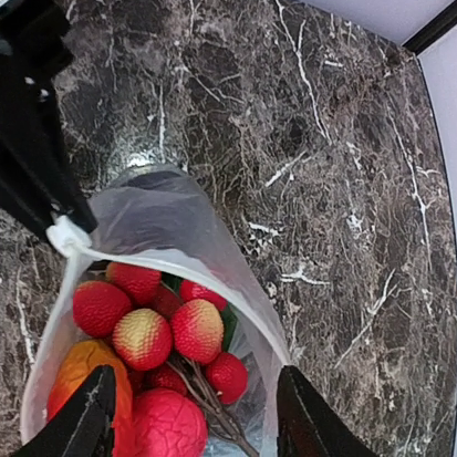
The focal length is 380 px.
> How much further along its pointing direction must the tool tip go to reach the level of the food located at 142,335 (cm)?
8.4 centimetres.
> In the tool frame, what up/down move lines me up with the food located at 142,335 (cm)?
Down 7.1 centimetres.
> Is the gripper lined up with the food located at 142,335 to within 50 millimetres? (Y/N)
N
